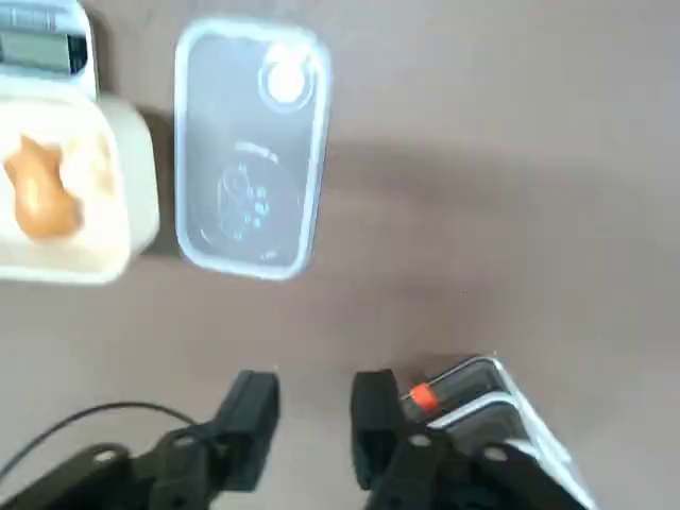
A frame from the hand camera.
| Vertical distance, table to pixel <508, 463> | 24.8 cm. |
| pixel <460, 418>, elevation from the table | 5.8 cm. |
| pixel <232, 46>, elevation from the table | 0.0 cm. |
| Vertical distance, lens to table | 31.7 cm. |
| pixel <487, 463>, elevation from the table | 24.8 cm. |
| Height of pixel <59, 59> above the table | 1.7 cm. |
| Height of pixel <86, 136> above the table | 4.7 cm. |
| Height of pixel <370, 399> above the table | 22.2 cm. |
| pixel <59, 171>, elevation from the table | 4.9 cm. |
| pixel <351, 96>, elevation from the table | 0.0 cm. |
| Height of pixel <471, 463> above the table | 24.7 cm. |
